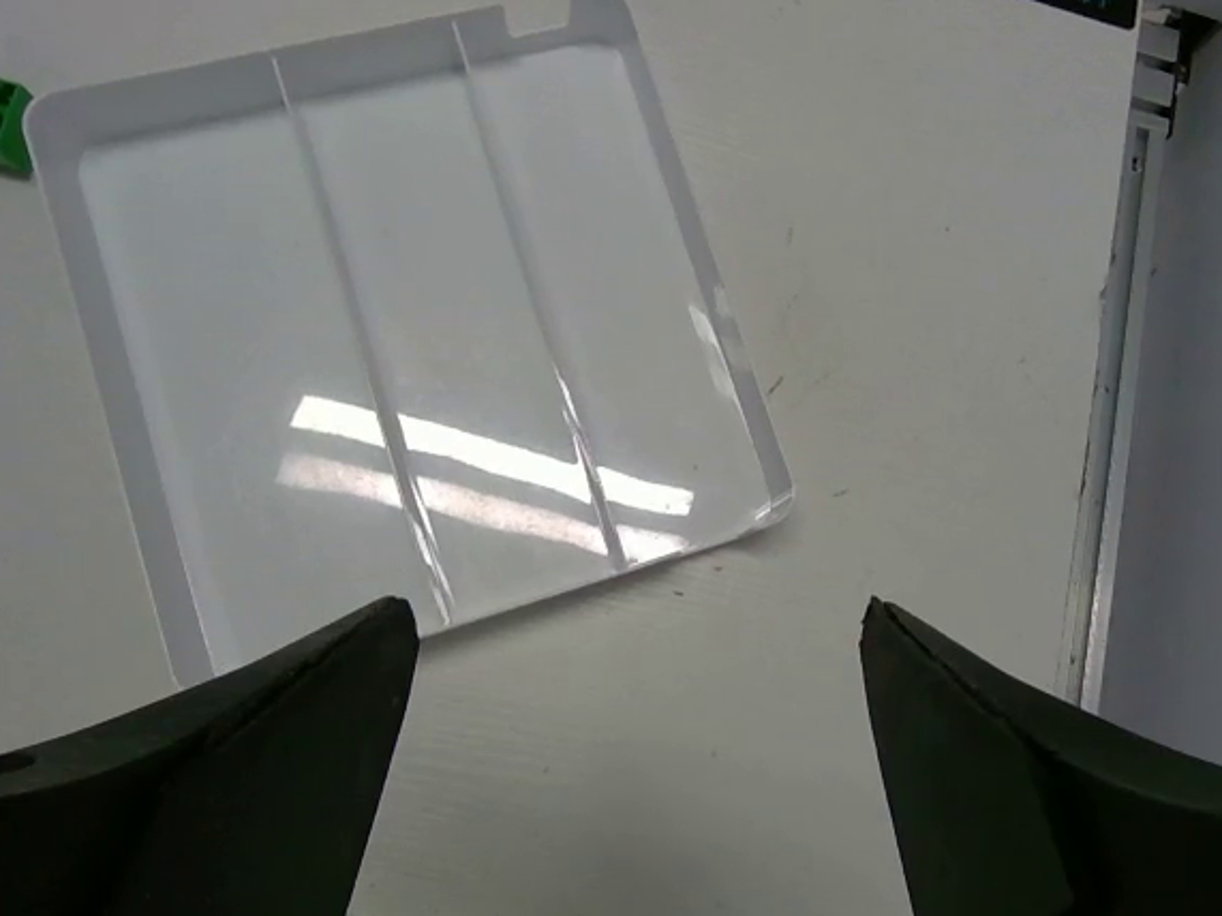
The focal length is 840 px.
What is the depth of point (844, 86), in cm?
43.4
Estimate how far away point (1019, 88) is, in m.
0.448
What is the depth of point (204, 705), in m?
0.094
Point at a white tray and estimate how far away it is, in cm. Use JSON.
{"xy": [411, 337], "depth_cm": 38.6}
